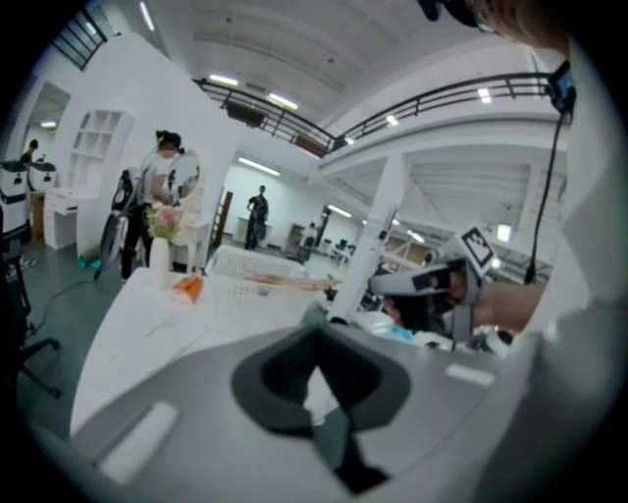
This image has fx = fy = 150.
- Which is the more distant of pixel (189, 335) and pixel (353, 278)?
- Pixel (353, 278).
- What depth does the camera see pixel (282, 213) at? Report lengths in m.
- Roughly 4.35 m.
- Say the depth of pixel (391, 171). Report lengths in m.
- Roughly 1.51 m.
